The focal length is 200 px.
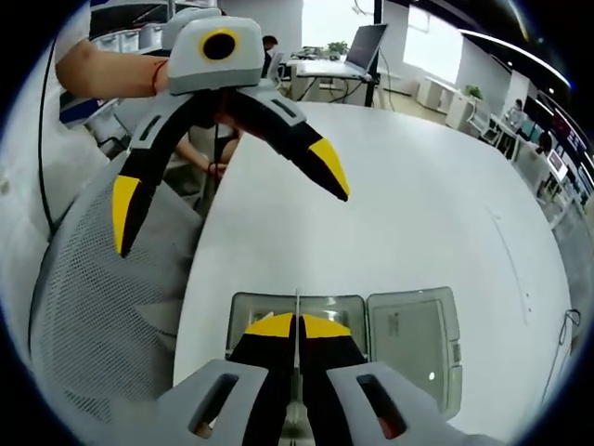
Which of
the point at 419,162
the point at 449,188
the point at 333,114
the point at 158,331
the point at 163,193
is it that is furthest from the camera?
the point at 333,114

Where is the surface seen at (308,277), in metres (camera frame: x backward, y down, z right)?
(-0.219, 0.056, 0.013)

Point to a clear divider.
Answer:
[298,302]

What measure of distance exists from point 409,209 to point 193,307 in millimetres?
337

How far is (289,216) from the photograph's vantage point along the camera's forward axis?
27.3 centimetres

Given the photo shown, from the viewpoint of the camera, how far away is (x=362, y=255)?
0.235 metres

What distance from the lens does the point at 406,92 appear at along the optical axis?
10.668ft

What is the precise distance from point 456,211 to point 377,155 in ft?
0.651

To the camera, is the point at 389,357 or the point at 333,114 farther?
the point at 333,114

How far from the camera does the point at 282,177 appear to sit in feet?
1.056

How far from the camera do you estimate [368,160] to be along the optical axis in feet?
1.169

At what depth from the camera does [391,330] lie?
154 mm

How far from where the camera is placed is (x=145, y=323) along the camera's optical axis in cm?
15.7

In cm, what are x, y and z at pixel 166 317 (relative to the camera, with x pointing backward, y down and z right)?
(-18.6, 11.1, -16.2)

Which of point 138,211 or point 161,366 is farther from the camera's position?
point 161,366

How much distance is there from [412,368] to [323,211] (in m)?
0.229

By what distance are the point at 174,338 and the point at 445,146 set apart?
29.85 inches

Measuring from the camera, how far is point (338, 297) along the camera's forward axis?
160mm
